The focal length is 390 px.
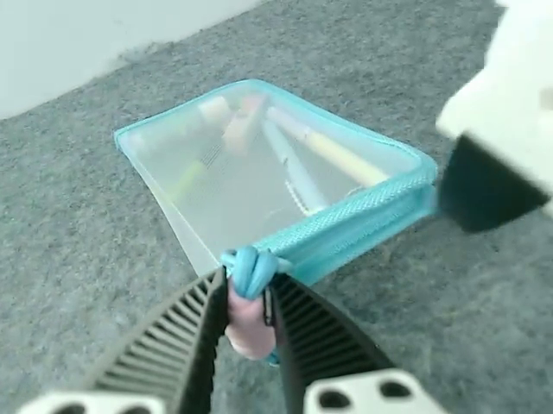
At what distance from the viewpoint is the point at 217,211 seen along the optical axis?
243mm

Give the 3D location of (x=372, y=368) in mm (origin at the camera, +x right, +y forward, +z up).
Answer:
(21, 82, -34)

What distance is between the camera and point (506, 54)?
0.246 ft

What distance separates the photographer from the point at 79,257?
26.4 centimetres

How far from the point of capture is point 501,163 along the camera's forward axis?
0.085 meters

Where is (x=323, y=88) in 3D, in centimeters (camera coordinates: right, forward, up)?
(3.9, 31.7, 9.7)

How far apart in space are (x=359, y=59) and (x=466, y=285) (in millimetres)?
214

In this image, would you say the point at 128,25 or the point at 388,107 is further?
the point at 128,25

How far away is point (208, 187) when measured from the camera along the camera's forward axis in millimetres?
257

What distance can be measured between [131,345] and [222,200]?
0.162 meters

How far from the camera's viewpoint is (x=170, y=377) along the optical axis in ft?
0.263

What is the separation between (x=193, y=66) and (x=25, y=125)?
0.579 ft

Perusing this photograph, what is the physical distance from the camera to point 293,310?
0.353ft

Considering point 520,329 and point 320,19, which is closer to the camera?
point 520,329

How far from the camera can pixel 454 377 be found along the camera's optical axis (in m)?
0.172

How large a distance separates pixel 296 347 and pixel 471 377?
12.0 centimetres

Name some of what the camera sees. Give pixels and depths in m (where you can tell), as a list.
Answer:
- pale blue pen [289,168]: 0.250 m
- pouch [233,198]: 0.246 m
- woven zip band [355,220]
- yellow pen [333,156]
- green marker [187,181]

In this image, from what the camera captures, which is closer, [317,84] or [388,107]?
[388,107]
